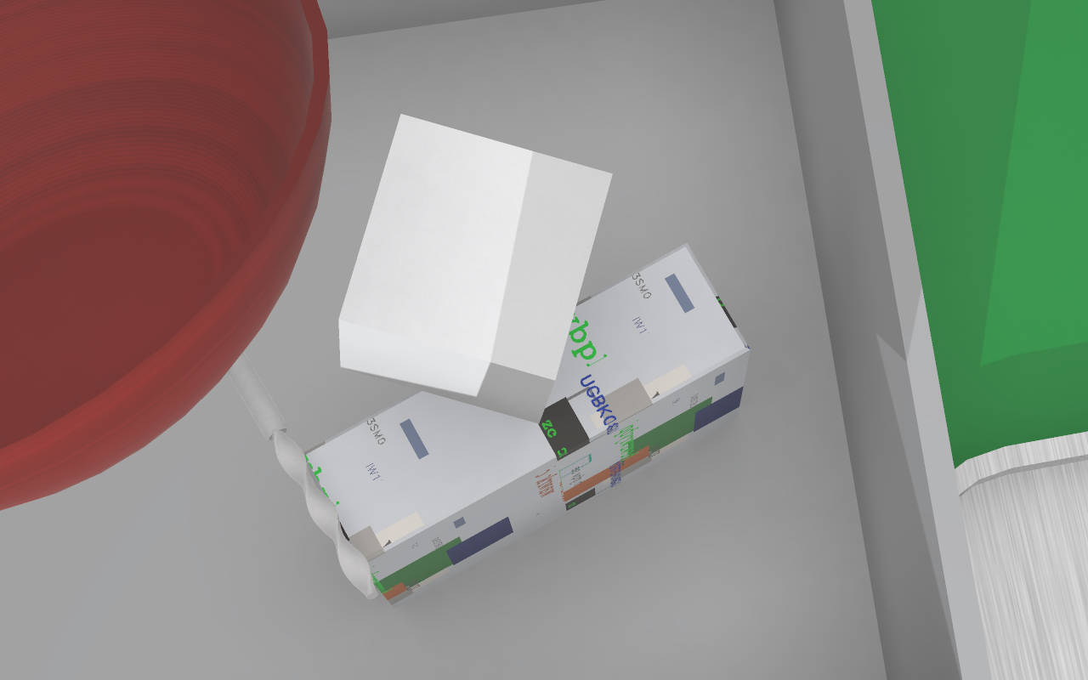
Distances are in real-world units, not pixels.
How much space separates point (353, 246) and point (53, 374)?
129 millimetres

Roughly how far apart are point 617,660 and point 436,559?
5.4cm

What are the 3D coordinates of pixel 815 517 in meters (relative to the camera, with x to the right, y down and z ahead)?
(0.063, 0.041, 0.554)

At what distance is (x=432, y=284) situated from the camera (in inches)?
17.72

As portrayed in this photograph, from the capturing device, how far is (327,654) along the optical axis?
0.55m

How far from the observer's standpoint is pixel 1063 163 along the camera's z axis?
57.5 cm

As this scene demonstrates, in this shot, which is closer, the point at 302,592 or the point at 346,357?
the point at 346,357

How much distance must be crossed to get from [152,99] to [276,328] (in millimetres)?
97

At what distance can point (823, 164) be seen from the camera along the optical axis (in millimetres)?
529

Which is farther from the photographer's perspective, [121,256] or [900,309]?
[121,256]

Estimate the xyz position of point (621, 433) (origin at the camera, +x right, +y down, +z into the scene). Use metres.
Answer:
(0.016, 0.020, 0.502)

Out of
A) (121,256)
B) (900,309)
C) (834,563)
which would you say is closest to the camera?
(900,309)

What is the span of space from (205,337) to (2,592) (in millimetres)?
185

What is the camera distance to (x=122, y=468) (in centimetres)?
56.4

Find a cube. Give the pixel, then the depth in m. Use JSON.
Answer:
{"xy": [471, 269], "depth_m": 0.451}

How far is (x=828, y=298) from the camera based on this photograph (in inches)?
21.89

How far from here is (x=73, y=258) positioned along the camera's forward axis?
18.87 inches

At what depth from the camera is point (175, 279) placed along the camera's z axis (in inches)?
18.30
